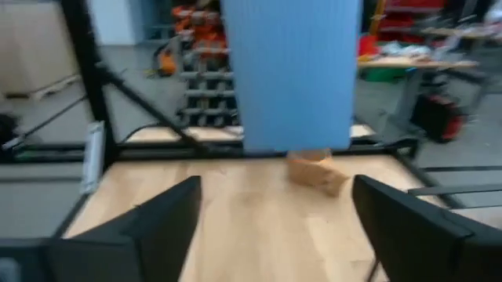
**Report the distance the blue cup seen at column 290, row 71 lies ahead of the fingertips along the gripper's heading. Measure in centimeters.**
2.5 centimeters

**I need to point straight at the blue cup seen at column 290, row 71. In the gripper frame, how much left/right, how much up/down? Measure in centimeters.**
0.7 centimeters right / 4.5 centimeters up

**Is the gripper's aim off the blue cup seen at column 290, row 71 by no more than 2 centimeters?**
no

